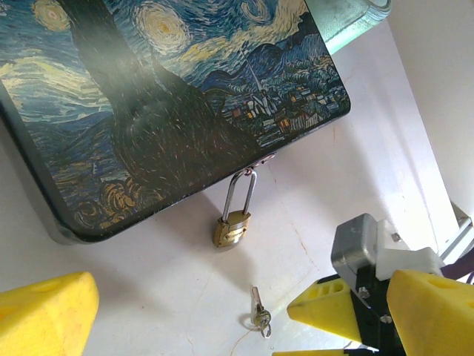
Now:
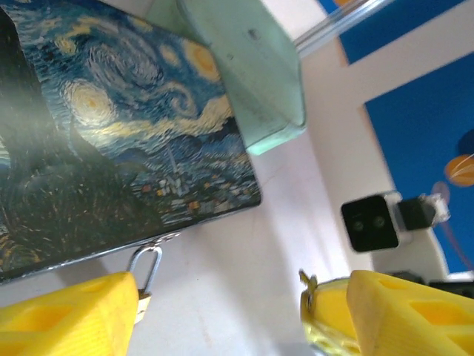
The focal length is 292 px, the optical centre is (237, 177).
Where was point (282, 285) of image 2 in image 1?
[369, 191]
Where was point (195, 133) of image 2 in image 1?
[272, 40]
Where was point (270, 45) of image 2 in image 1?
out of view
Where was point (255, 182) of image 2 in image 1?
[341, 86]
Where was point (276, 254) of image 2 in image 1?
[360, 161]
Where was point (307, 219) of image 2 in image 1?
[390, 120]
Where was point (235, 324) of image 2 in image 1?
[327, 232]
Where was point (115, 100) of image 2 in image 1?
[186, 18]
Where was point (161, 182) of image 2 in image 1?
[249, 104]
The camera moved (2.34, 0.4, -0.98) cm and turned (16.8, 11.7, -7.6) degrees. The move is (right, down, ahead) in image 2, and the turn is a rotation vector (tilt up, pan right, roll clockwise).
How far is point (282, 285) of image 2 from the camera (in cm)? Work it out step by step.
In image 1: (369, 191)
Lens distortion: small
With the camera's turn undone = (369, 191) rotated by (-16.8, -11.7, 7.6) degrees = (300, 290)
Shift in x = 300 - 282 = 18 px
Pixels from centre = 300 - 237 = 63 px
Depth = (focal length · move right - pixels from centre · move ahead) / shift = (292 · 2.34 - 63 · (-0.98)) / 18 = (683.28 - (-61.74)) / 18 = 745.02 / 18 = 41.4 cm
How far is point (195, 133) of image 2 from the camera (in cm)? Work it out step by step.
In image 1: (272, 40)
Lens distortion: small
With the camera's turn undone = (272, 40) rotated by (-16.8, -11.7, 7.6) degrees = (222, 136)
Shift in x = 222 - 195 = 27 px
Pixels from centre = 222 - 237 = -15 px
Depth = (focal length · move right - pixels from centre · move ahead) / shift = (292 · 2.34 - (-15) · (-0.98)) / 27 = (683.28 - 14.7) / 27 = 668.58 / 27 = 24.8 cm
